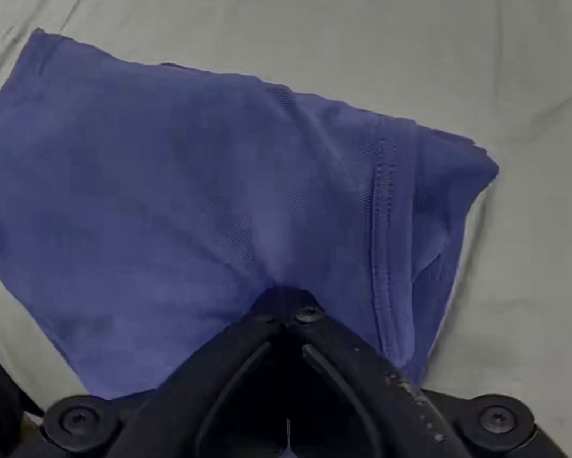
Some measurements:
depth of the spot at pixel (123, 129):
104 millimeters
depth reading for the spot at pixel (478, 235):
114 millimeters
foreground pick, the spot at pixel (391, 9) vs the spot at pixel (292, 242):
The spot at pixel (292, 242)
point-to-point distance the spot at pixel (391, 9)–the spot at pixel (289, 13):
56 millimeters
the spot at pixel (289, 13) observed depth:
132 millimeters
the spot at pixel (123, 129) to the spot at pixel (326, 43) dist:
104 millimeters
